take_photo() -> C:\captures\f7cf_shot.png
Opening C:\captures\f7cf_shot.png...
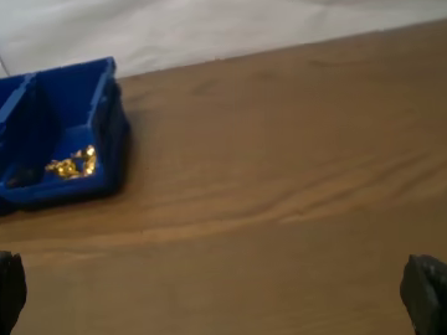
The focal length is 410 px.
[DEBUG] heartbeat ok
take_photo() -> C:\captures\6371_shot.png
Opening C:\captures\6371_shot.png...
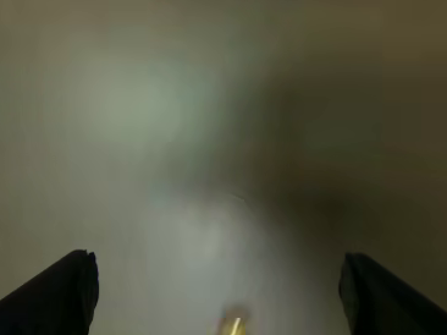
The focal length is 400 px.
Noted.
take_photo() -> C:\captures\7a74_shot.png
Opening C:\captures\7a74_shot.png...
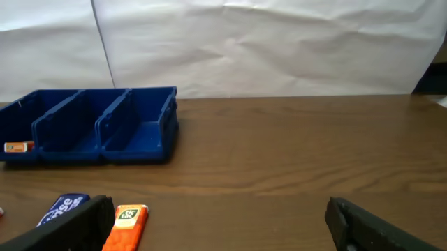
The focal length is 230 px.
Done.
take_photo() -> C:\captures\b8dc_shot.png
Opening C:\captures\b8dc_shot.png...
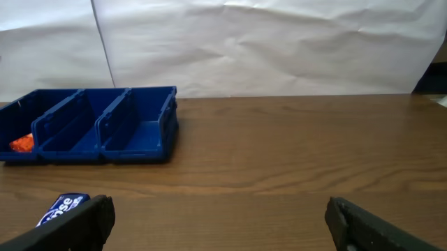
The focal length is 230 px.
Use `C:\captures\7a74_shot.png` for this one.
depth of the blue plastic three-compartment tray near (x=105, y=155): 0.368 meters
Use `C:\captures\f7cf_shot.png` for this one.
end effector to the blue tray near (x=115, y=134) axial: 0.287 meters
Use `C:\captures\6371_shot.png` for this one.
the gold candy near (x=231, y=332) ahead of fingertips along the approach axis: 0.070 meters
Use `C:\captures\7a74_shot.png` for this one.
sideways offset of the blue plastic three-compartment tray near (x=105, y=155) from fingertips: Left by 0.194 meters
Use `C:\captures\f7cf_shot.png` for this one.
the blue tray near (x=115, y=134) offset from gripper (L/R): Left by 0.110 meters
